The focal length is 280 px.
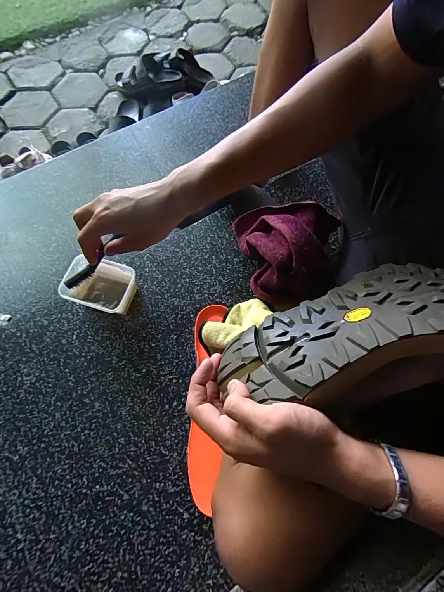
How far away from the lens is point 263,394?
0.23 metres

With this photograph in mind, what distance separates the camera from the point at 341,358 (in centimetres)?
23.3

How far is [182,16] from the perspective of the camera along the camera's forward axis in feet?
4.26

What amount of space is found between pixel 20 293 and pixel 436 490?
0.80m

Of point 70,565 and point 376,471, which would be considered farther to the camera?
point 70,565

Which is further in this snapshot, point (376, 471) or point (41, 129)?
point (41, 129)

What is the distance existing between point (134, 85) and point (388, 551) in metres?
1.37

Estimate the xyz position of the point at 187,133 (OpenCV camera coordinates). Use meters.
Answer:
(-0.105, -0.489, 0.850)

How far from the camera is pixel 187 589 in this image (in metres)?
0.36

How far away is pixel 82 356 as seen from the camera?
46.4 cm

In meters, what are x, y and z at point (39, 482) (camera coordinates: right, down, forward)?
(-0.261, 0.267, 0.403)

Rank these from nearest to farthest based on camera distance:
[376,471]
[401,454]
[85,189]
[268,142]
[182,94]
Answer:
[376,471]
[401,454]
[268,142]
[85,189]
[182,94]

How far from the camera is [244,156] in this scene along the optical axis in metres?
0.31

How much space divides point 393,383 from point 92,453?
40.9 cm

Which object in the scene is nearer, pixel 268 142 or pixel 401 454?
pixel 401 454

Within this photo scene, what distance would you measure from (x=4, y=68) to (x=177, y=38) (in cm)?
73.2

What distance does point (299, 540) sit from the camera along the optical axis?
0.26 metres

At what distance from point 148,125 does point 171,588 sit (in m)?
1.03

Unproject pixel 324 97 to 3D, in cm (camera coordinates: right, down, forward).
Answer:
(10.4, -20.1, 28.6)

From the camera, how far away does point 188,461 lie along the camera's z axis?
410 mm

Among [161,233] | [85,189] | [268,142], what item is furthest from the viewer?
[85,189]

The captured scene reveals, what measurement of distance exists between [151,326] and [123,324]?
5.0 centimetres

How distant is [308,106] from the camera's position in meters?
0.29
